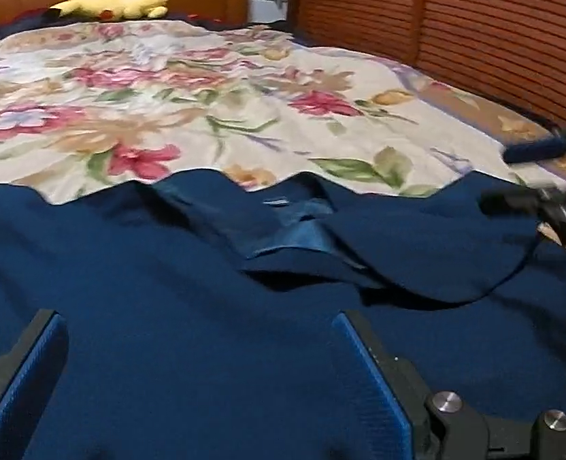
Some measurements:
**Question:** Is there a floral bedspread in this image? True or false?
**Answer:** True.

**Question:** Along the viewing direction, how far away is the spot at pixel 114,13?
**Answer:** 127.9 cm.

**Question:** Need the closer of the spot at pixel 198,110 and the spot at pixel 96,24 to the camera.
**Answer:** The spot at pixel 198,110.

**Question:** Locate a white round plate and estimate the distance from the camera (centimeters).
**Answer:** Not visible.

